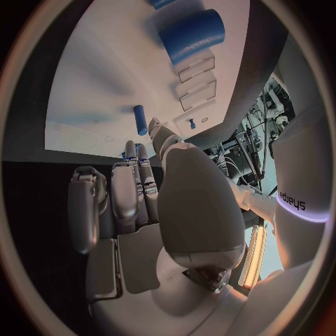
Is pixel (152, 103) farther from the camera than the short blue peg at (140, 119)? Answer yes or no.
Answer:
yes
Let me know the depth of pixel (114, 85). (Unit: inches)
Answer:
3.8 inches
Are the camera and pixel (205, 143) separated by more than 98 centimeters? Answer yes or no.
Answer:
no
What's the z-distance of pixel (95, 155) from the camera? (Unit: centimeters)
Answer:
25.5 centimeters
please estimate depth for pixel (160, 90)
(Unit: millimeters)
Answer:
132 millimeters
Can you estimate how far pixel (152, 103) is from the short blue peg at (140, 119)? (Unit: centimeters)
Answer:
4.2 centimeters
